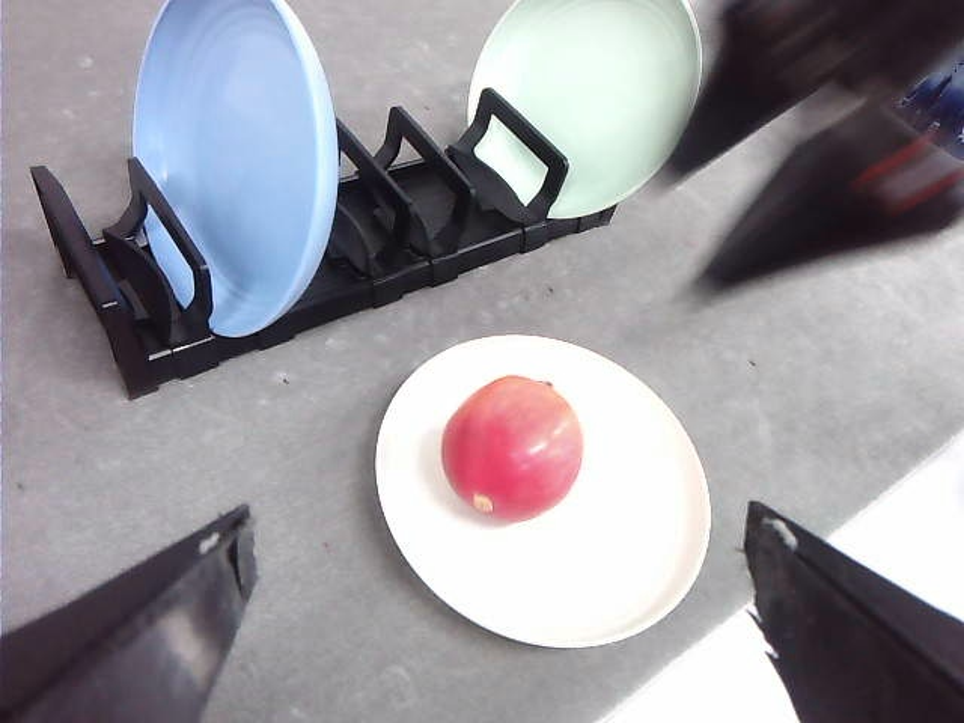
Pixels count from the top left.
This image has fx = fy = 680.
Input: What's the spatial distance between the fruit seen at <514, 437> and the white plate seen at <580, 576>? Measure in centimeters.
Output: About 10 cm, straight-line.
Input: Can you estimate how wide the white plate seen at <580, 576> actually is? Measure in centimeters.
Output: I'd put it at 20 cm.
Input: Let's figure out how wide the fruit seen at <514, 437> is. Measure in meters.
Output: That'd be about 0.08 m.
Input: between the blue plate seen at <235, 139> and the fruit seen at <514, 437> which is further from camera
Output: The blue plate is the more distant one.
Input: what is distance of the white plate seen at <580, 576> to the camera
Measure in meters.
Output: About 0.39 m.
